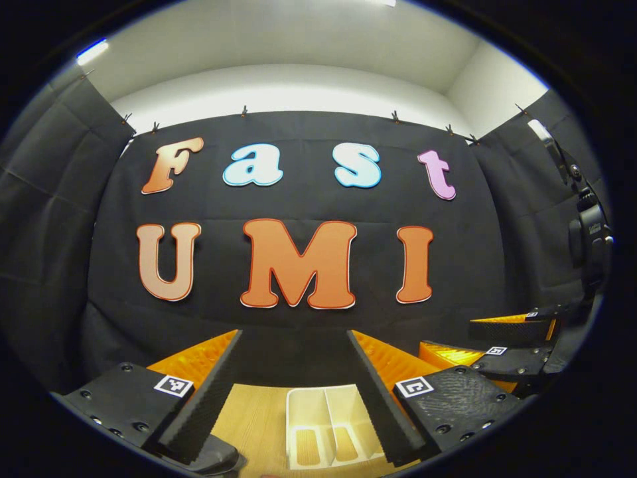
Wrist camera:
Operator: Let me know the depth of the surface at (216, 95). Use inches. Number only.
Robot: 34.1
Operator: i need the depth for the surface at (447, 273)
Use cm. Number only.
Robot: 67.2
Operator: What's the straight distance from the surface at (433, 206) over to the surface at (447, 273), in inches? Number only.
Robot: 11.6
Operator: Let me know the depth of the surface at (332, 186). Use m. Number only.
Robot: 0.745
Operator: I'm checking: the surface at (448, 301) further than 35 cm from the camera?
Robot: yes
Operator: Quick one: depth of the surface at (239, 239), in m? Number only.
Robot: 0.658
